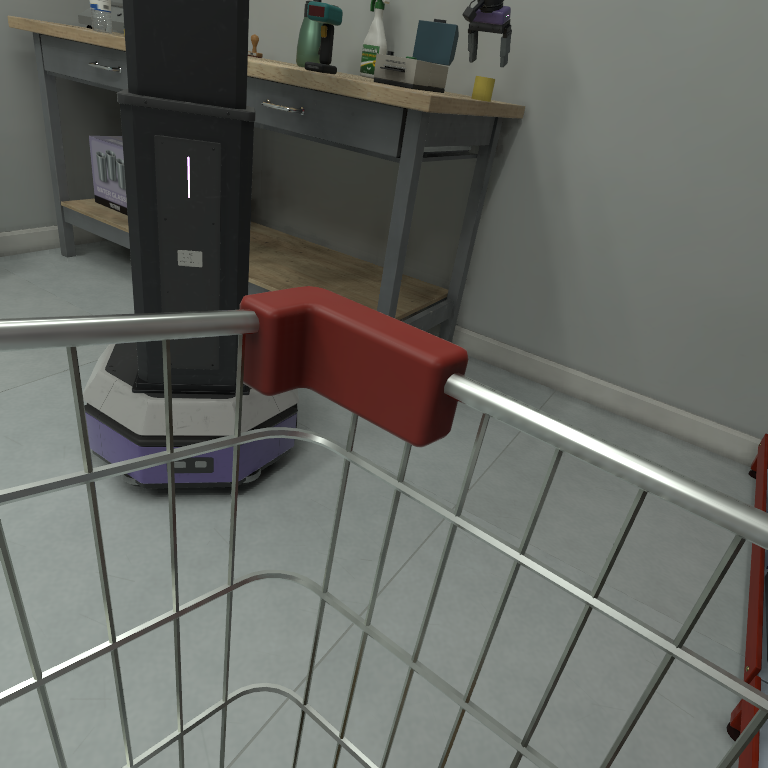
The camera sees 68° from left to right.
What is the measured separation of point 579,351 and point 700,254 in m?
0.486

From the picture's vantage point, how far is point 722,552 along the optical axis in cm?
144.2

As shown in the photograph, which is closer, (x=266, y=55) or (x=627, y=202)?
(x=627, y=202)

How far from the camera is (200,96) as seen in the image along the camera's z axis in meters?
0.995

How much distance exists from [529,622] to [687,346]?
1.125 metres

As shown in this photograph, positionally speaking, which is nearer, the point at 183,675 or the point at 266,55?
the point at 183,675

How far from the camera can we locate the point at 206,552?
1193 millimetres

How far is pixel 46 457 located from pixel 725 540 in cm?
173.5

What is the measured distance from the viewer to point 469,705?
0.793 feet

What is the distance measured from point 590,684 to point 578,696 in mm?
41

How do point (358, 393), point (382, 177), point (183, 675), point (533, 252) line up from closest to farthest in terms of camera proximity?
point (358, 393) → point (183, 675) → point (533, 252) → point (382, 177)

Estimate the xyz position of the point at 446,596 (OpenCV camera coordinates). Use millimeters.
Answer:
(131, 446, 1187)

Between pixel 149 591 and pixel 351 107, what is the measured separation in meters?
1.270

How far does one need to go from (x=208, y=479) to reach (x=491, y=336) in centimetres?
127.2

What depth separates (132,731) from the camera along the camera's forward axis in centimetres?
86.9

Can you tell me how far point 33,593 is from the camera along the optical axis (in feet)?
3.440

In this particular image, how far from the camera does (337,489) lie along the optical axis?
1.431 meters

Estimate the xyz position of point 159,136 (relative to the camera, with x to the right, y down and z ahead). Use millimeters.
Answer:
(-396, -437, 998)

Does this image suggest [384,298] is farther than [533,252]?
No

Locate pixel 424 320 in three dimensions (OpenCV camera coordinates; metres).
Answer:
(0.139, -0.218, 1.944)

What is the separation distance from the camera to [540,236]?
6.405ft

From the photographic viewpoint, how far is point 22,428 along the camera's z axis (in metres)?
1.453

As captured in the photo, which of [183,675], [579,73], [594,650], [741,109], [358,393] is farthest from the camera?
[579,73]
